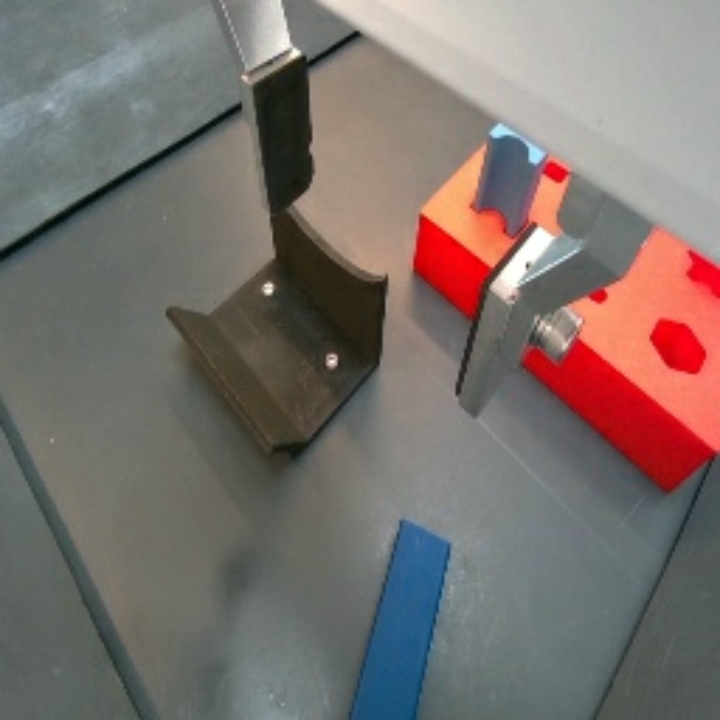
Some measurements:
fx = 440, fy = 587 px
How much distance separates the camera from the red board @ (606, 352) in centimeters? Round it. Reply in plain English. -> About 29 cm from the camera.
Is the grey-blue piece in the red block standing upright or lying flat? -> It is standing upright in the red block.
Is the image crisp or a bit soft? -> A bit soft.
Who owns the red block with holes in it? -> Can't tell from the photo.
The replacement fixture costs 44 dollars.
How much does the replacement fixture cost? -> The replacement fixture costs 44 dollars.
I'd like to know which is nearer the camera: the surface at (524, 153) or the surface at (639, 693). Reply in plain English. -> the surface at (639, 693)
